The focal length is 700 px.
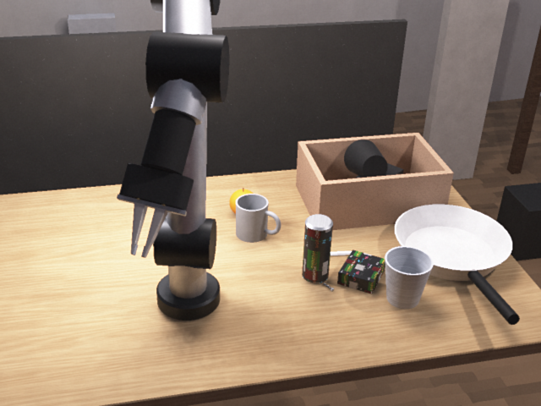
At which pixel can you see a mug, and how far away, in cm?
(255, 220), 145.4 cm

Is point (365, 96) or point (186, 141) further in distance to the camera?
point (365, 96)

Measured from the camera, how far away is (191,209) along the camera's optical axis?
118.9 centimetres

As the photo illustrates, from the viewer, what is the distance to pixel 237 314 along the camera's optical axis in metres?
1.288

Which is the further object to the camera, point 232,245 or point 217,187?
point 217,187

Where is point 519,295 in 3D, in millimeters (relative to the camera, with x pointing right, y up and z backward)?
(485, -180, -1355)

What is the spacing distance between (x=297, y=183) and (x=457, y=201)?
383 mm

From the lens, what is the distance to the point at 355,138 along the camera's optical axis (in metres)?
1.647

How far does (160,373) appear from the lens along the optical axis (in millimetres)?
1159

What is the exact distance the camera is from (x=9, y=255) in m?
1.422

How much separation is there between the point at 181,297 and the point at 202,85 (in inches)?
19.36

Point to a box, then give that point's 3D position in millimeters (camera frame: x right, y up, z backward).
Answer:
[361,271], at (177, -135, -1358)

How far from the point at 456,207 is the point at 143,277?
0.699 meters

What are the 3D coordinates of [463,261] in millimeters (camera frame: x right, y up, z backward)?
(399, -121, -1437)

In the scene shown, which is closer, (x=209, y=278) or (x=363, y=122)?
(x=209, y=278)

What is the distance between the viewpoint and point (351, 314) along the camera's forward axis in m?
1.296

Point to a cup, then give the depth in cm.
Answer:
(365,159), 155.5 cm

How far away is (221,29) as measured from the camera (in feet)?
5.934

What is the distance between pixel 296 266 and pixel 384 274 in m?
0.178

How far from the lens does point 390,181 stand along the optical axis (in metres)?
1.493

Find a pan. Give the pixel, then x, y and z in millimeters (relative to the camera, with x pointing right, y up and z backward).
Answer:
(459, 246), at (403, -93, -1483)
